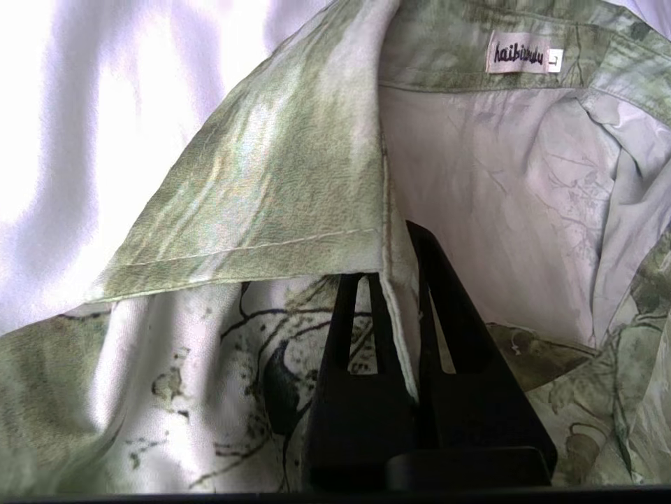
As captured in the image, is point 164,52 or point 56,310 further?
point 164,52

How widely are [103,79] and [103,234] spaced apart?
38mm

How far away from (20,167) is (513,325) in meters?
0.18

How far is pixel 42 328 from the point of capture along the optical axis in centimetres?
9.5

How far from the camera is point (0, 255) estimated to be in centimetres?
9.6

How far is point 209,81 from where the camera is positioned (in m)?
0.13

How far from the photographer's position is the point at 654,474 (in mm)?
246

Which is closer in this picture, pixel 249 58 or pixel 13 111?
pixel 13 111

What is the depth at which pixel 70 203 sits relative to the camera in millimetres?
104

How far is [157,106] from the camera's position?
4.69 inches

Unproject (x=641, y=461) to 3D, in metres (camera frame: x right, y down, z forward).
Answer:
(0.167, 0.115, 0.240)

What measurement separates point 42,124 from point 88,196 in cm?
1.8

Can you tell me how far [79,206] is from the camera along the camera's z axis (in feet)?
0.35

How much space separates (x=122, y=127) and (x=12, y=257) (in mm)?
39

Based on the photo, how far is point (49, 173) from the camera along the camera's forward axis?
0.10 meters

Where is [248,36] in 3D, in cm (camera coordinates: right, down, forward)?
(-2.6, -6.4, 13.6)

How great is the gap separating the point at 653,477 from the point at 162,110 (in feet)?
0.98

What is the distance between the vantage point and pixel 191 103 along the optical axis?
4.89 inches

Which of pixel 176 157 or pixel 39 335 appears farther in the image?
pixel 176 157

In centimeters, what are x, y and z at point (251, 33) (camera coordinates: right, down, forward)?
(-2.5, -6.5, 13.7)
